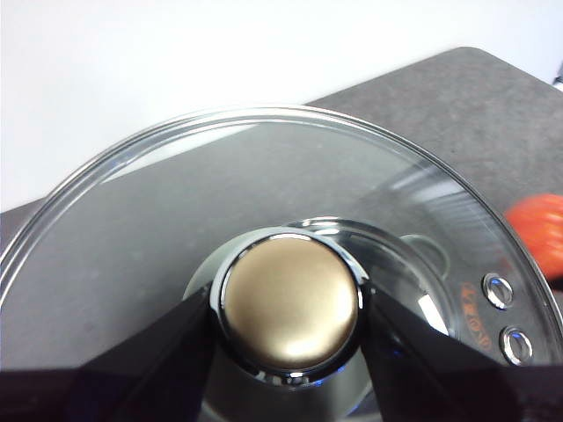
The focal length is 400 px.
Input: What's the range from the camera to point <44, 218>? Give it in mm. Just the number.
Output: 170
Input: Is point <515, 178> nearer the camera than point <392, 23> is?
Output: yes
Input: What's the range from the camera to the lid at <264, 202>? Give it in mm. Just the number.
Output: 656
